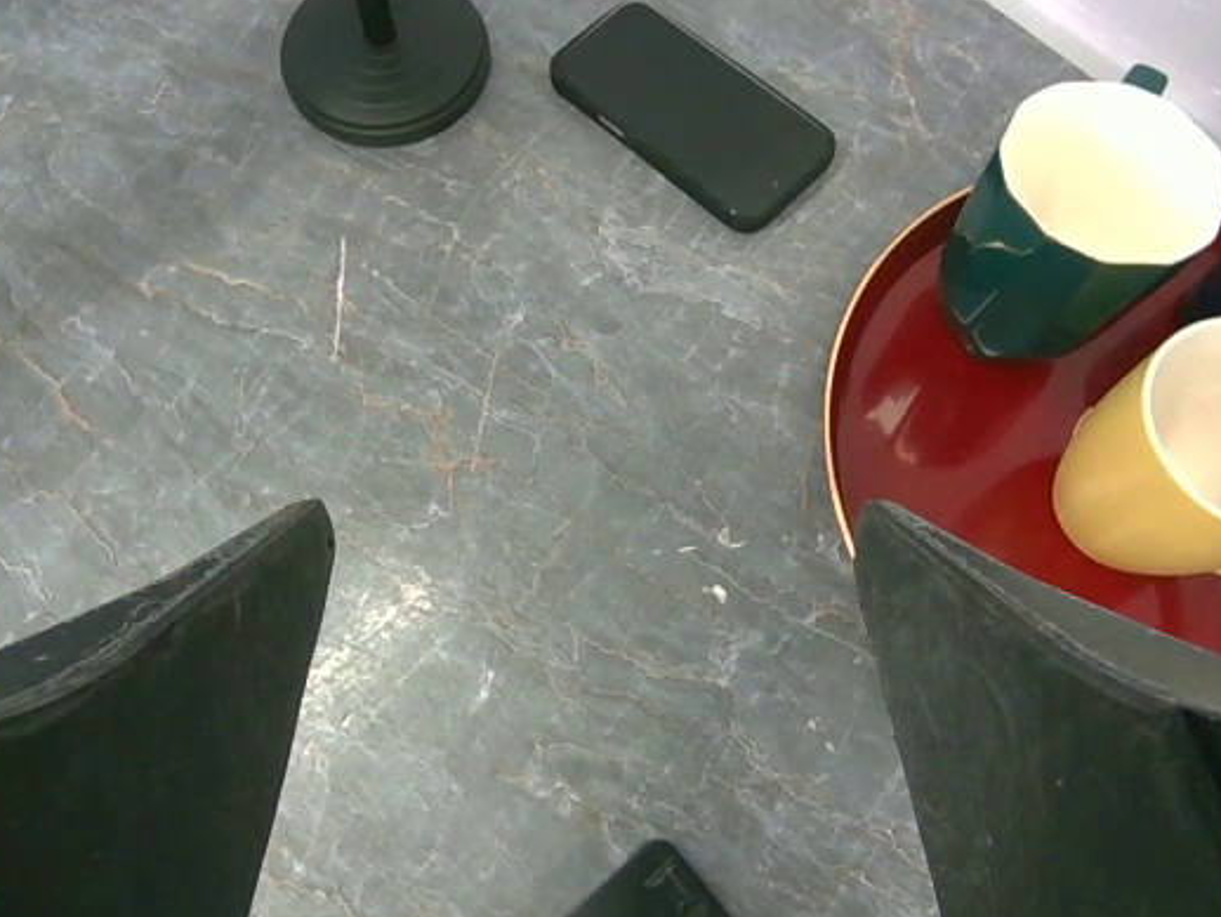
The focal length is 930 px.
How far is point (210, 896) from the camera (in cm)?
10.4
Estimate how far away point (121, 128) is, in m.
0.498
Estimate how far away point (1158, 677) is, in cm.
7.8
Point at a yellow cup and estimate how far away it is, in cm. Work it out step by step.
Position in the image: (1208, 444)
Edges: (1206, 319), (1206, 574)
Apparent size = 574 - 319 = 255 px
Real size ≈ 9.3 cm
Depth = focal length × real size / apparent size = 930 × 9.3 / 255 = 33.9 cm
